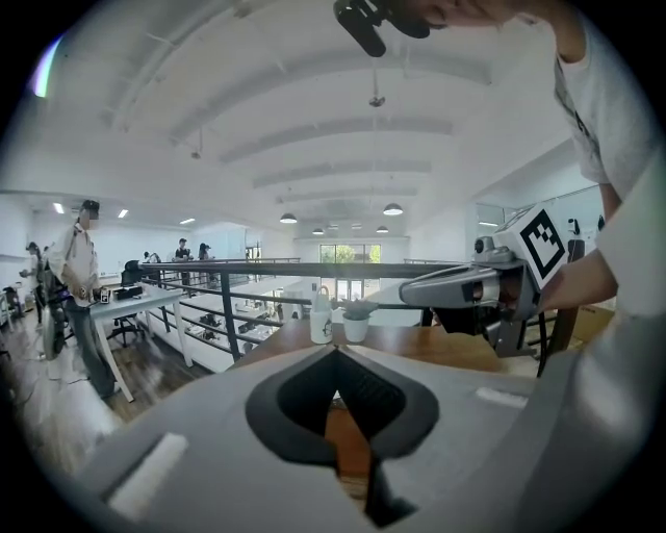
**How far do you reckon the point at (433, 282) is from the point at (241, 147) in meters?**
4.5

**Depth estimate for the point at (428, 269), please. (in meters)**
0.8

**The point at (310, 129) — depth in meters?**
2.7

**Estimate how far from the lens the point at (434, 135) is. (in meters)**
2.4

